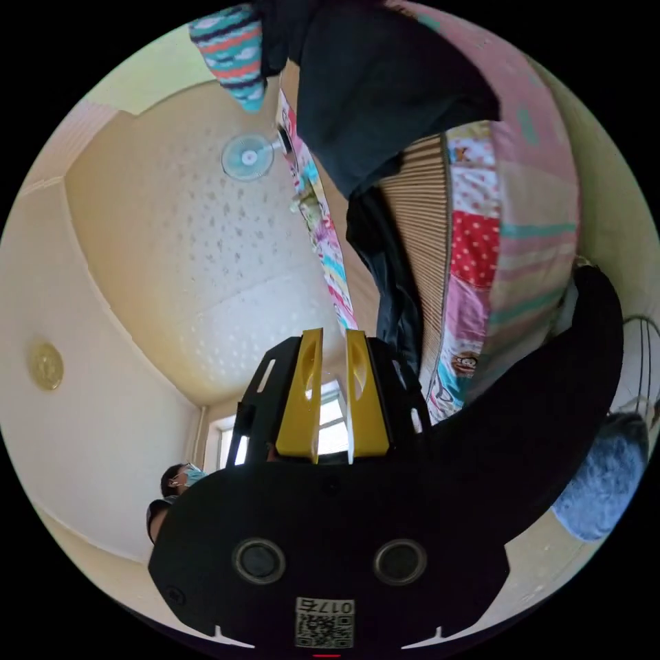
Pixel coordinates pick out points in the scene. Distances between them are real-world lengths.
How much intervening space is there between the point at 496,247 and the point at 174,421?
259.1 cm

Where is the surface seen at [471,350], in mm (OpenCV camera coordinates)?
(227, 20, 265)

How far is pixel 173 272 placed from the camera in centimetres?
117.2

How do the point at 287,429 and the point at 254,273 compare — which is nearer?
the point at 287,429

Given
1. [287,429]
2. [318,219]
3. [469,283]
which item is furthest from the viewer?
[318,219]

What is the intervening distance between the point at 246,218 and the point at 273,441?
148.0 cm

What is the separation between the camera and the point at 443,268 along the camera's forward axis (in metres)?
0.24

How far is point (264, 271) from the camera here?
1.37m

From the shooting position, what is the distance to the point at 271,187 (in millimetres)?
1035

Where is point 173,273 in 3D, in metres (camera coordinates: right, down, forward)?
(-1.241, -0.507, 1.177)

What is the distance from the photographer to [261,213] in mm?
1125

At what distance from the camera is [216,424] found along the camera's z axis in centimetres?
190.8

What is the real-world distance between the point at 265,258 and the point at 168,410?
188.6 cm

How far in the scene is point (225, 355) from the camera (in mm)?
1700

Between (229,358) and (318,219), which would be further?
(229,358)

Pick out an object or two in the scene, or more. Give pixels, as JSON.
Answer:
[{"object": "striped cloth", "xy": [234, 48]}, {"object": "window", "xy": [330, 426]}]

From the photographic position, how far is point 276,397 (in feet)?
0.25

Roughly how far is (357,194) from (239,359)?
1.79 m
